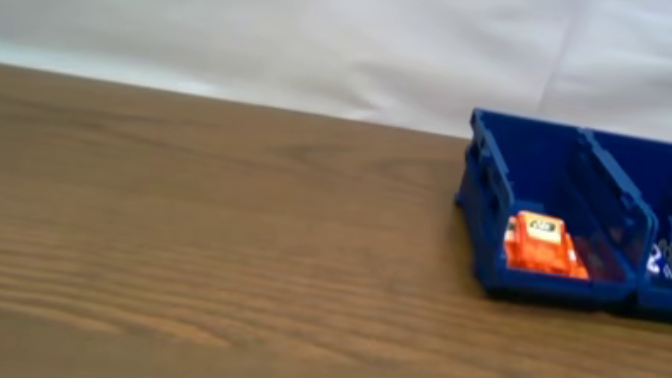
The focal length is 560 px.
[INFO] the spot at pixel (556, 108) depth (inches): 23.1
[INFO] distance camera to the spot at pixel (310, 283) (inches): 14.6
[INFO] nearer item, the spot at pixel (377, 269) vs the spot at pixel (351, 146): spot at pixel (377, 269)
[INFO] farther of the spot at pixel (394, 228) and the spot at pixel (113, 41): spot at pixel (113, 41)
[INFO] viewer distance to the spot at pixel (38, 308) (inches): 12.6
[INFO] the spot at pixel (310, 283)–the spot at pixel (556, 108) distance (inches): 14.3
